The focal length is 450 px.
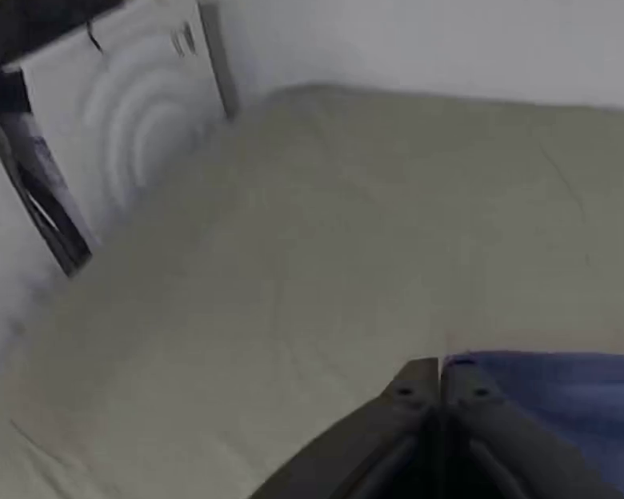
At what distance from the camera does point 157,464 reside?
48.4 cm

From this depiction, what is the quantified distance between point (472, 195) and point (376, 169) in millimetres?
187

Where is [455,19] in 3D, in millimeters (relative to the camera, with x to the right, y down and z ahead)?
(317, -539, 929)

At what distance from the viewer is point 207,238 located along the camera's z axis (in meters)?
0.753

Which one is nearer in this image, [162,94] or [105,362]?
[105,362]

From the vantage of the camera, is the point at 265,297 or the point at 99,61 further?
the point at 99,61

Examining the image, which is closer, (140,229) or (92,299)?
(92,299)

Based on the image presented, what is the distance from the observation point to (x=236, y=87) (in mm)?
1343

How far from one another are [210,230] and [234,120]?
0.406 m

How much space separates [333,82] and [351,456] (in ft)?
3.968

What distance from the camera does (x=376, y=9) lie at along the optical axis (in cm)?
99.9

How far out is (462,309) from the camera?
0.546 metres

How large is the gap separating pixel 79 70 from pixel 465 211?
0.771m

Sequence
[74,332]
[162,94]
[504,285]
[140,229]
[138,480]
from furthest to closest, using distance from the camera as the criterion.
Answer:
[162,94] → [140,229] → [74,332] → [504,285] → [138,480]

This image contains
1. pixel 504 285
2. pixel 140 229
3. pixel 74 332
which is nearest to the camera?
pixel 504 285

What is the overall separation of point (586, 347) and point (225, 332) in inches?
17.77

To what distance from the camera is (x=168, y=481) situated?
46.7cm

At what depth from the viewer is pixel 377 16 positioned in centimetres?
100.9

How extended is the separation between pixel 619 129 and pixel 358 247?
0.630m

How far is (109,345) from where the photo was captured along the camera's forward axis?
2.053ft

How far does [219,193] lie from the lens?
2.767ft

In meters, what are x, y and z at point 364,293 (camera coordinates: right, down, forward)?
(0.068, 0.058, 0.605)

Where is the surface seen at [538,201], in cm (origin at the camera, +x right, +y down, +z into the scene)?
(36.0, -7.2, 66.0)
